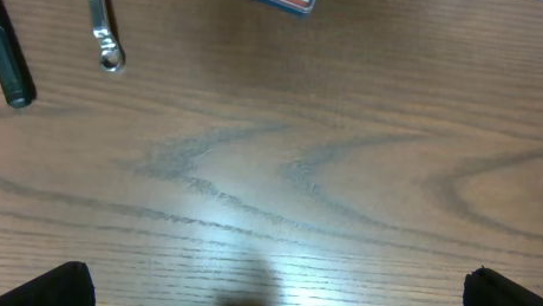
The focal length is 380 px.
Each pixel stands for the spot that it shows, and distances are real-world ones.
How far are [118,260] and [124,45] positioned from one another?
0.158m

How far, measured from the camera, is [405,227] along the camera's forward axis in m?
0.290

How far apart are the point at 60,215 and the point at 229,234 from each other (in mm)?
125

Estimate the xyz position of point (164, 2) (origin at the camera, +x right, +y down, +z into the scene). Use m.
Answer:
(-0.075, -0.105, 0.268)

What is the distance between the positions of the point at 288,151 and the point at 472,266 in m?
0.171

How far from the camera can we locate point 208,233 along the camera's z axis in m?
0.288

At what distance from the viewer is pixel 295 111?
0.278m

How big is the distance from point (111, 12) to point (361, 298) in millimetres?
280

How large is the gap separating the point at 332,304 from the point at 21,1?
1.032 feet

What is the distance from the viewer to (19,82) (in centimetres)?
26.3

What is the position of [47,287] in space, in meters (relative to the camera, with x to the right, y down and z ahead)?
(-0.046, 0.028, 0.080)

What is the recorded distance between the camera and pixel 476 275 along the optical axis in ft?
0.296

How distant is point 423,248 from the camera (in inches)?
11.52

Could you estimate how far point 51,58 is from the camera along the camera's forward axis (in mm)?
271

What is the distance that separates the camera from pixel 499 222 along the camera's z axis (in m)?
0.291

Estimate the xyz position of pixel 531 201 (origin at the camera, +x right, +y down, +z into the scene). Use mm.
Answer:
(201, 37, 289)

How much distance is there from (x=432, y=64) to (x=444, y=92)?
23 millimetres

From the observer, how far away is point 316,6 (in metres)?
0.270
